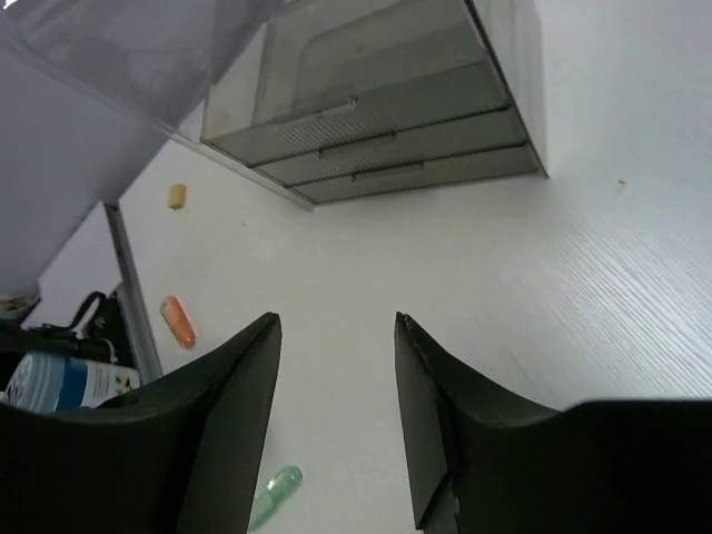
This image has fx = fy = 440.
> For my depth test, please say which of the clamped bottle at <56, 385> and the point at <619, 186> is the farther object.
It's the point at <619, 186>.
